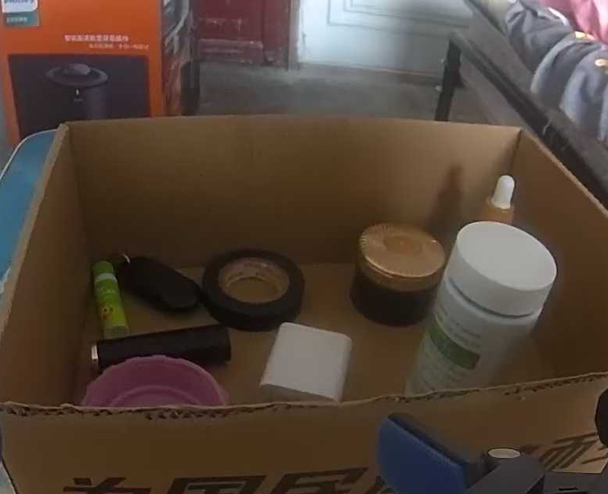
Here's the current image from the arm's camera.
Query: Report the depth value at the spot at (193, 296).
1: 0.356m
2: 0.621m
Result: 1
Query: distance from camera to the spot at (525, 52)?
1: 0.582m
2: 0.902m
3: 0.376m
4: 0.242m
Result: 2
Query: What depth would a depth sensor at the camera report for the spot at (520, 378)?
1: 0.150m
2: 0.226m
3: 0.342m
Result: 3
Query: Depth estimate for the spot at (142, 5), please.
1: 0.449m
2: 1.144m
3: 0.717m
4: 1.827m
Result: 2
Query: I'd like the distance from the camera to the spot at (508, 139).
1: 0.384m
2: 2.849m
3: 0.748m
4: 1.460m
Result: 1
